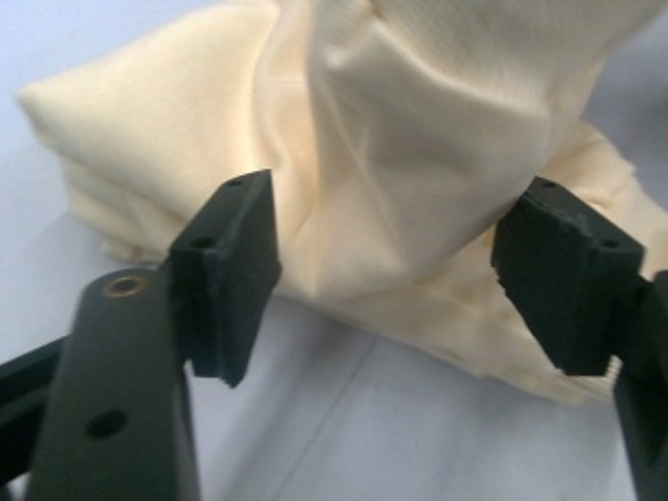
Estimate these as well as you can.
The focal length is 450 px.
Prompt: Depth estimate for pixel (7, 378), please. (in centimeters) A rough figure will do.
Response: about 7 cm

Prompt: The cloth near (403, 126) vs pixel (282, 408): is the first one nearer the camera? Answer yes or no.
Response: yes

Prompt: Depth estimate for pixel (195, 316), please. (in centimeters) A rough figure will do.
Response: about 8 cm

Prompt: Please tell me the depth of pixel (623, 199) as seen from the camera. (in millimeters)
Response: about 154 mm

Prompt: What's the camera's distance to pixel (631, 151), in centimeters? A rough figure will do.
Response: about 22 cm

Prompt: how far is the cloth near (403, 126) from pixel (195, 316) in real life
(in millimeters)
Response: about 51 mm

